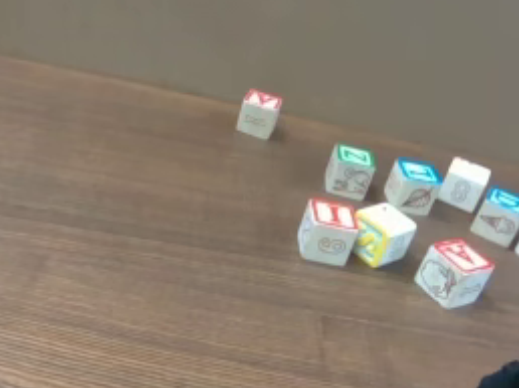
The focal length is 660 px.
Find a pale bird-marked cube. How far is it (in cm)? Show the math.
Pixel: (451, 276)
Edges: (427, 254), (480, 294)
Apparent size = √((480 − 427)² + (294 − 254)²) = 66 px
Actual size ≈ 4.3 cm
Distance from the camera = focal length × actual size / apparent size = 660 × 4.3 / 66 = 43.0 cm
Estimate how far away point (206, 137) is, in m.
0.561
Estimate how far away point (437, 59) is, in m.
0.599
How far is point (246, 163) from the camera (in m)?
0.534
